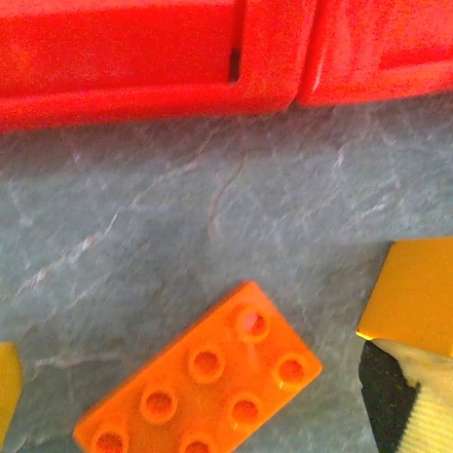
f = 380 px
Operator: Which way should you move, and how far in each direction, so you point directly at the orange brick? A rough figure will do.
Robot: Right 1 centimeter / down 1 centimeter.
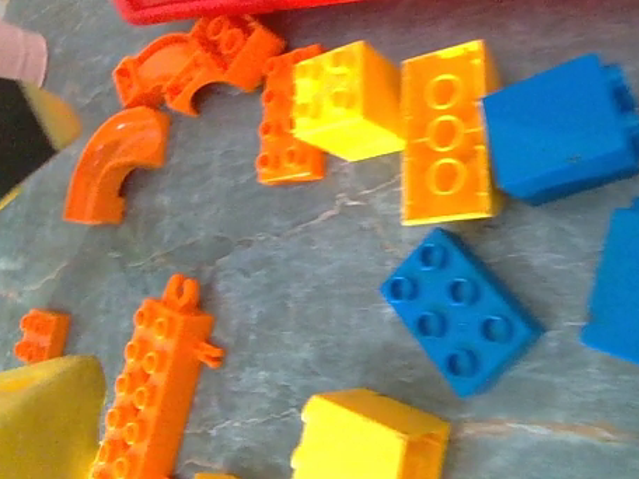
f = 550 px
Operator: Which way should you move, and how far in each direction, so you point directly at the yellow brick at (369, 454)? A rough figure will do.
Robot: Left 0 centimeters / down 8 centimeters.
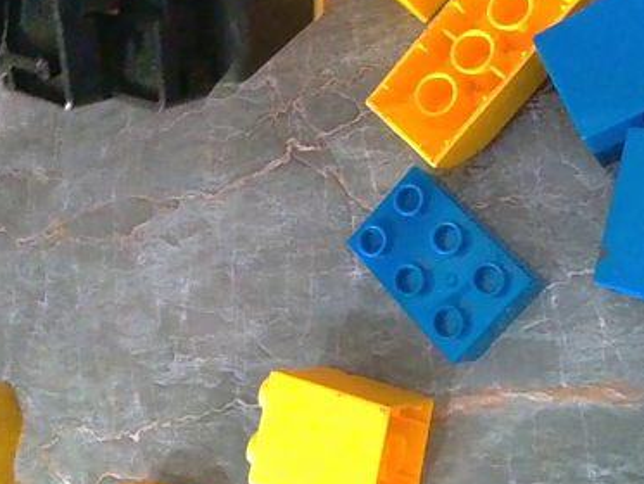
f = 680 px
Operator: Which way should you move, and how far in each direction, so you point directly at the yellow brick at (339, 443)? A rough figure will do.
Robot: Left 1 centimeter / down 7 centimeters.
